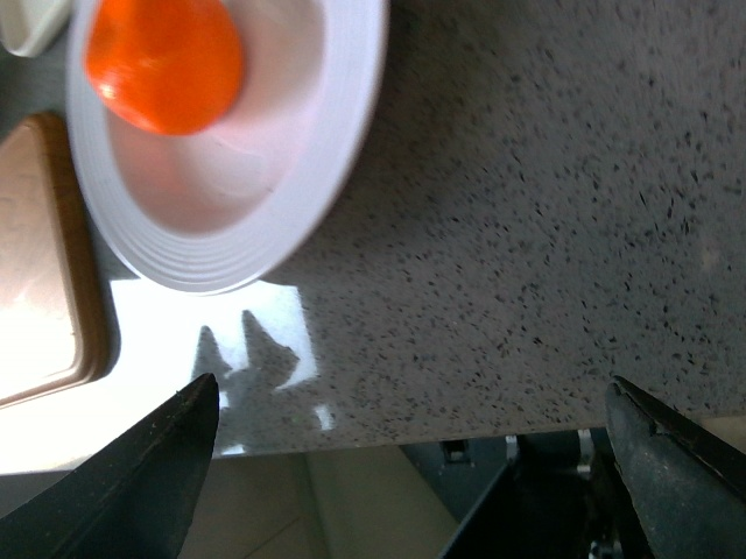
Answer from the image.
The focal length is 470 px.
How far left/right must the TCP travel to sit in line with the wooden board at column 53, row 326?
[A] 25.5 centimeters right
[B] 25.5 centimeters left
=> [B]
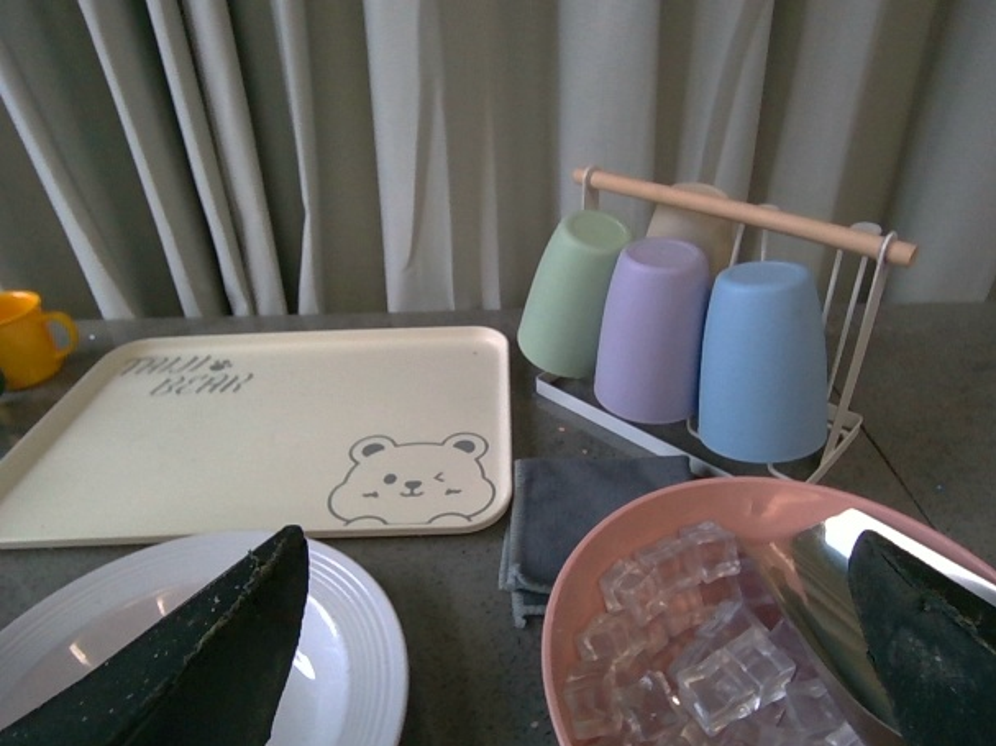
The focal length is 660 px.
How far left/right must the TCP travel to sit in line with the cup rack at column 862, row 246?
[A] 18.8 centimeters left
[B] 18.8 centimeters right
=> [B]
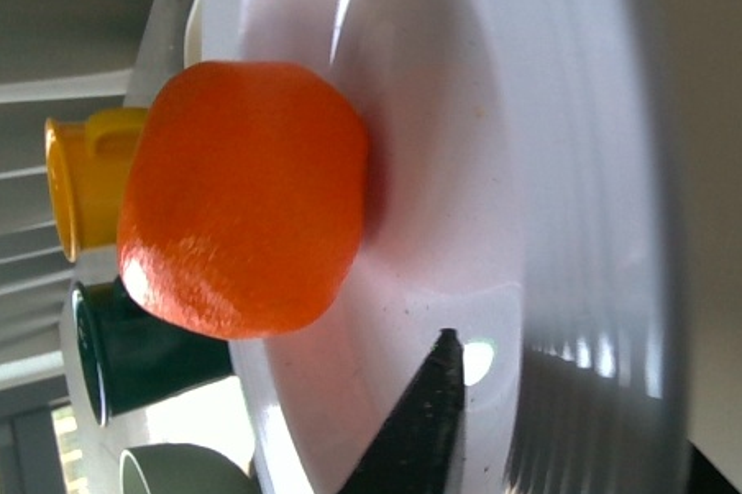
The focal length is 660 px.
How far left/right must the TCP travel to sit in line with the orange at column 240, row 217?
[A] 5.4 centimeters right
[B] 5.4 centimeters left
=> [B]
